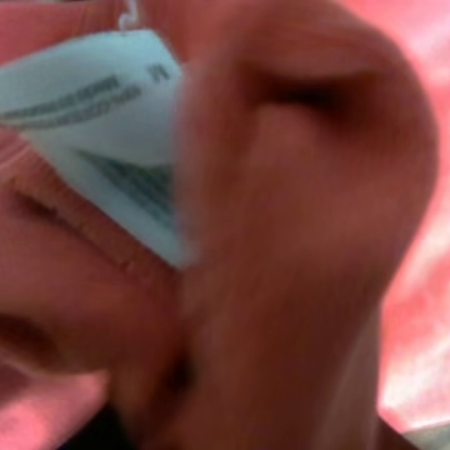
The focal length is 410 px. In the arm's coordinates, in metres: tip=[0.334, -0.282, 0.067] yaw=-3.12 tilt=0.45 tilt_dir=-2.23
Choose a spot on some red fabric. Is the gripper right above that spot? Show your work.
Red fabric: pixel (446, 31)
Going straight down, the gripper lands at: (179, 289)
Error right in the picture ~ 0.114 m
Error up in the picture ~ 0.110 m
Picture right, in the arm's axes = (cos(yaw), sin(yaw)) = (cos(-3.12), sin(-3.12)) = (-1.000, -0.022)
Picture up, in the arm's axes = (-sin(yaw), cos(yaw)) = (0.022, -1.000)
Move = error right * picture right + error up * picture up = 0.114 * (-1.000, -0.022) + 0.110 * (0.022, -1.000) = (-0.112, -0.113) m
Goal = tip + move = (0.334, -0.282) + (-0.112, -0.113) = (0.222, -0.395) m
Length of the move = sqrt((-0.112)**2 + (-0.113)**2) = 0.159 m
Lined up (within 0.02 m)? 0.159 >= 0.02, so no
